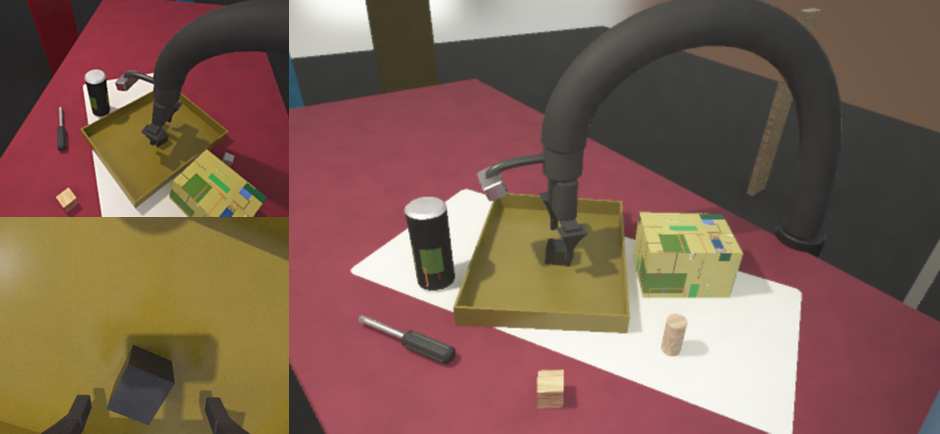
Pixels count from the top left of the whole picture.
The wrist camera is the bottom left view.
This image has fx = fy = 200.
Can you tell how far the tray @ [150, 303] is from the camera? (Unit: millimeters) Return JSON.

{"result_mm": 139}

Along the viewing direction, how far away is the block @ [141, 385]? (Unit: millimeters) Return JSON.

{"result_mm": 131}

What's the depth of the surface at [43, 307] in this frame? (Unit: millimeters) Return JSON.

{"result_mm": 145}

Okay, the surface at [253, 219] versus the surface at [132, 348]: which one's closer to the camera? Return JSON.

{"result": "surface at [253, 219]"}

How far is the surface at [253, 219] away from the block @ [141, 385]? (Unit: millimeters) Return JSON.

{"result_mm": 122}

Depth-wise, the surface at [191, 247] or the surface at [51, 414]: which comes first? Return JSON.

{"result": "surface at [191, 247]"}

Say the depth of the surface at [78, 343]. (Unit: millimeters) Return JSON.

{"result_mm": 154}

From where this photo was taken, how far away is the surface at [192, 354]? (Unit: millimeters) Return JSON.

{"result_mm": 152}

